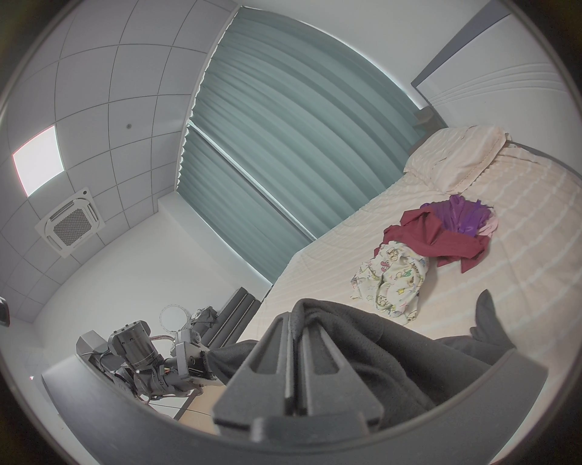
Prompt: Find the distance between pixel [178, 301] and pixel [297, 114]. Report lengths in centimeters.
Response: around 324.6 cm

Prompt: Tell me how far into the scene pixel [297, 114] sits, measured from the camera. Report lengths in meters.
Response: around 1.334 m

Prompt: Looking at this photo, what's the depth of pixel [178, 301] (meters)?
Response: around 2.250 m

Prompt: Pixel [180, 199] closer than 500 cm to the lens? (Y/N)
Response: Y

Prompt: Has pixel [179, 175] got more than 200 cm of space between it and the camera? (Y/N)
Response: Y

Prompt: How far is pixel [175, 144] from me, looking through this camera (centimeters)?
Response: around 200.4 cm

